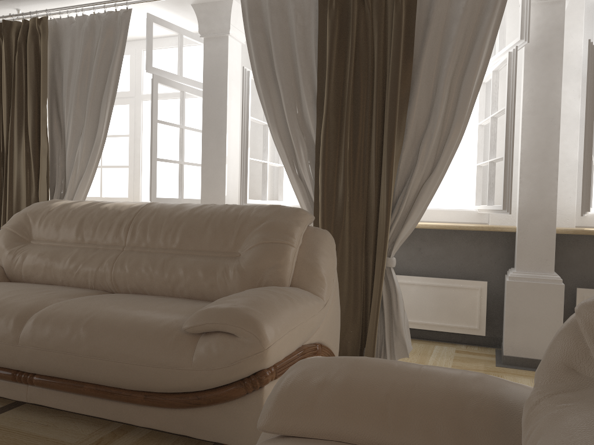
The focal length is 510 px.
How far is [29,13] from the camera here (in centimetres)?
368

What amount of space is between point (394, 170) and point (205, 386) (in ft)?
5.13

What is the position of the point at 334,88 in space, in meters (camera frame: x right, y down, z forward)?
(0.21, -0.75, 2.88)

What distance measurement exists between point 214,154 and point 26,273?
4.88 feet

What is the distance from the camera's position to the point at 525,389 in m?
1.02

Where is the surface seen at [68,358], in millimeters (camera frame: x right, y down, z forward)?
(-853, 507, 1917)

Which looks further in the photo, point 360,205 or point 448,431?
point 360,205

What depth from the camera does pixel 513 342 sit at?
2.96 m

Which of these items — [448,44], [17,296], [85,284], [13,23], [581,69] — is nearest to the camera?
[17,296]

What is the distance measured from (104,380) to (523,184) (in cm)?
242

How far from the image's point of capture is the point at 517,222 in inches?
120

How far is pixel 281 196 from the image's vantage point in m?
3.96

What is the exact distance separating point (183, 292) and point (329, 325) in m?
0.69

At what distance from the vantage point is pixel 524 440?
776 mm

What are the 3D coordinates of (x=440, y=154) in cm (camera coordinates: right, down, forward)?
(79, -37, 282)

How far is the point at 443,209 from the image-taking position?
11.8ft

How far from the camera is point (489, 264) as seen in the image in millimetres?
3382

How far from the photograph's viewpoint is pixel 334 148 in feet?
9.45

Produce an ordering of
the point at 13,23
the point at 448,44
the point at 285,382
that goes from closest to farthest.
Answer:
the point at 285,382, the point at 448,44, the point at 13,23

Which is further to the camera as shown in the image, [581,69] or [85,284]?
[581,69]

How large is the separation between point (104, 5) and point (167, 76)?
2.00ft

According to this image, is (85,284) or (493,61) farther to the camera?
(493,61)

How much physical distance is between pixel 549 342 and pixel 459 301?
0.60 m
